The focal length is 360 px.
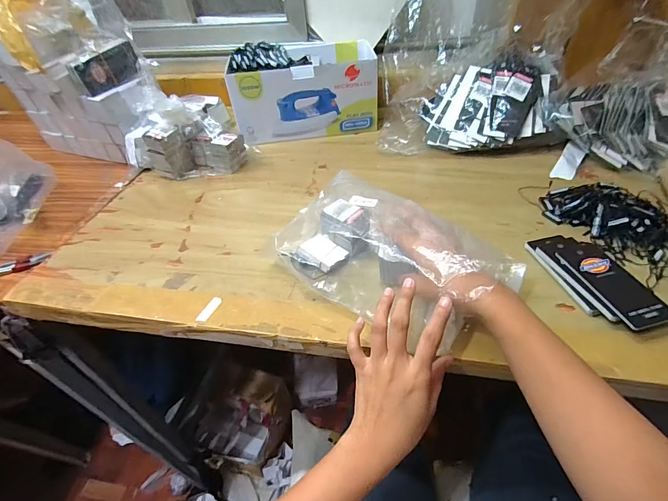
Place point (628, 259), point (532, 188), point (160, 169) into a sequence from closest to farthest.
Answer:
point (628, 259) < point (532, 188) < point (160, 169)

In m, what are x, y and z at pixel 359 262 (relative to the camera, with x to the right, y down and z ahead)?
(0.032, 0.014, 0.446)

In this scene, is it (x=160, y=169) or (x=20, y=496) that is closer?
(x=160, y=169)

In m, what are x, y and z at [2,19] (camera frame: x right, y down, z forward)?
(-0.502, -0.349, 0.541)

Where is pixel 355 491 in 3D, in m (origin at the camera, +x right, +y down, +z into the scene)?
(0.017, 0.191, 0.282)

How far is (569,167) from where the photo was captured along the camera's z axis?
554 mm

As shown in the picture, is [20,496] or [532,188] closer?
[532,188]

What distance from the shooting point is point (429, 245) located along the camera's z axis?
1.118ft

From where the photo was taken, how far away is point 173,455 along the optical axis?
0.778 m

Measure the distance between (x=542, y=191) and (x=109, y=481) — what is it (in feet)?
4.628

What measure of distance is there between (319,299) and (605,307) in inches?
11.52

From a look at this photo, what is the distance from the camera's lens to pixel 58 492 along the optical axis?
39.49 inches

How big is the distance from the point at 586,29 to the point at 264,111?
0.604 metres

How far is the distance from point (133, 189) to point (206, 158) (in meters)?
0.133

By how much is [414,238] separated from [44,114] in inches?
31.11

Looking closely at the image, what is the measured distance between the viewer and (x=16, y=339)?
1.557 feet

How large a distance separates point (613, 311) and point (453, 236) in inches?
6.81

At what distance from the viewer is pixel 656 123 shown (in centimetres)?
52.4

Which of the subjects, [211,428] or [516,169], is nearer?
[516,169]

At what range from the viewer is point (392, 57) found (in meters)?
0.658

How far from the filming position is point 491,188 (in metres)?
0.541

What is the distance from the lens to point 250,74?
621mm

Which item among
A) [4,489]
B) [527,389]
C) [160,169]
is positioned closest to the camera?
[527,389]
